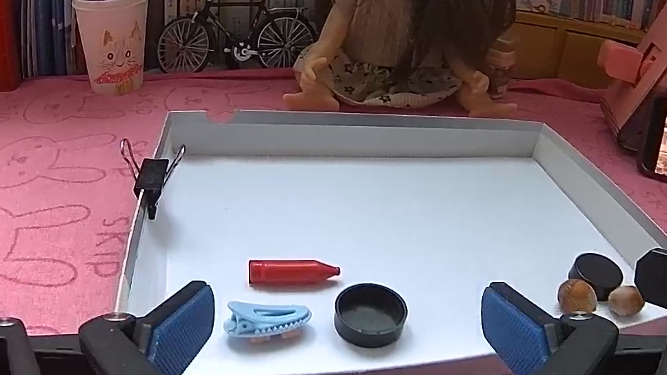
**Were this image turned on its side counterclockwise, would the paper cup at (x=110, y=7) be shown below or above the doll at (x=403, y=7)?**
below

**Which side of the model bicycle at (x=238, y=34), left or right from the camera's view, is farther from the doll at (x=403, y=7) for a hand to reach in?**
left

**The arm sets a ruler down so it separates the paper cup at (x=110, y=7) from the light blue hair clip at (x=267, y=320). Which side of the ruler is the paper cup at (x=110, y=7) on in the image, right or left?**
left

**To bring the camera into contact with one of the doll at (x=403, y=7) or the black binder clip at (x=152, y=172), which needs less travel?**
the black binder clip

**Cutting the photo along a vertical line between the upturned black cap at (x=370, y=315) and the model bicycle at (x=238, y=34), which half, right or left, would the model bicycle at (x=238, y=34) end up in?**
left

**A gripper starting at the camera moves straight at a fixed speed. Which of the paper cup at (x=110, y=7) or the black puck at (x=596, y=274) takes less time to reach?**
the black puck

